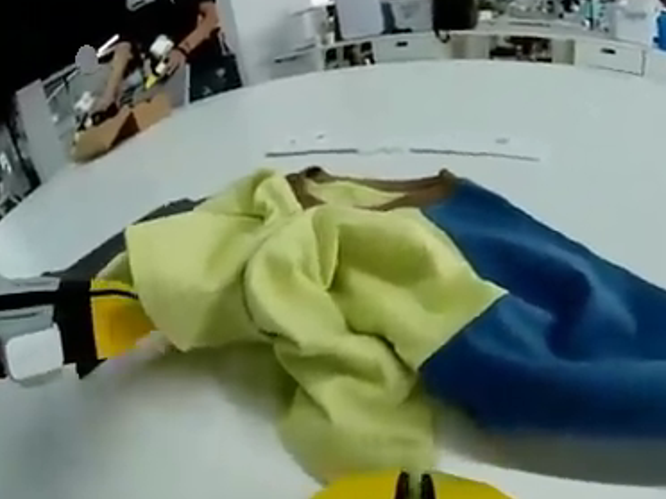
[request] what is distance of the garment seen at (414, 304) to the camera
Use a full sentence.
[reply] Along the camera's viewing axis, the garment seen at (414, 304) is 13.9 cm out.
[request] Estimate the camera's range to point (640, 97). Use a full sentence.
[reply] The distance between the lens and point (640, 97) is 42.3 cm.
[request] Find the depth of point (230, 448). Use a full sentence.
[reply] From the lens, point (230, 448) is about 13.8 cm away.
